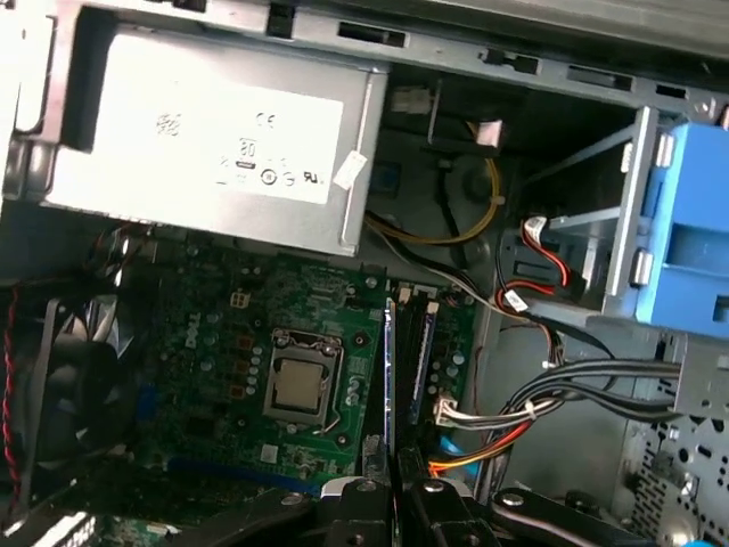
The camera sees the point at (641, 21) at a depth of 6.6 in.
The scene depth at the point at (609, 385) is 10.3 in.
The z-distance from the camera to the point at (498, 377) is 13.7 in.
